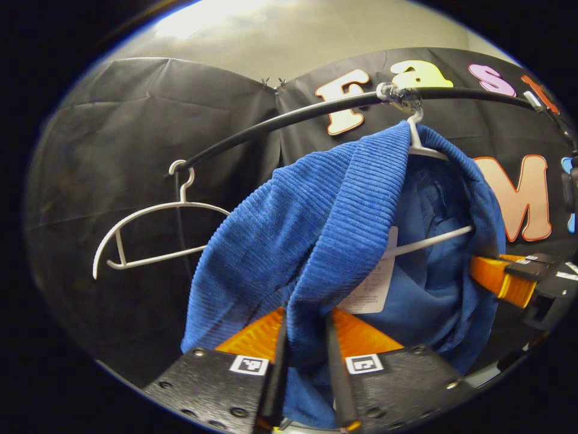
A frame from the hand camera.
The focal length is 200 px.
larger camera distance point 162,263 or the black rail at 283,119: Point 162,263
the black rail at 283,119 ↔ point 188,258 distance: 13 inches
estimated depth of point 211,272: 4 inches
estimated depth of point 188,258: 13 inches
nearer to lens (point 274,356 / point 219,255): Point 274,356
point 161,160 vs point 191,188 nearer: Point 161,160
